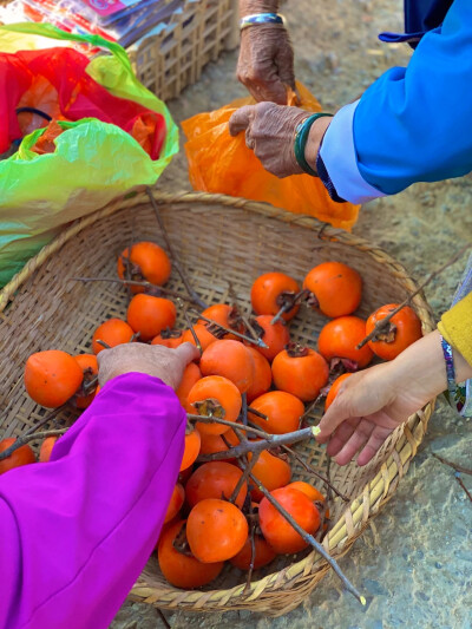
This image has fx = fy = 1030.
### How long would the persimmon at (x=183, y=562) be if I held it up to a ruler?
A: 66 mm
B: 38 mm
A

### Please tell me the depth of the persimmon at (x=183, y=562) as seen from the camera.
A: 576 mm
B: 1048 mm
B

### Not the pixel distance, the real one: how far is the orange plastic bag at (x=250, y=174) from the persimmon at (x=183, y=562)?
A: 527 mm
B: 860 mm
C: 1404 mm
A

### closer one? the orange plastic bag at (x=250, y=174) / the blue jacket cuff
A: the blue jacket cuff
B: the orange plastic bag
A

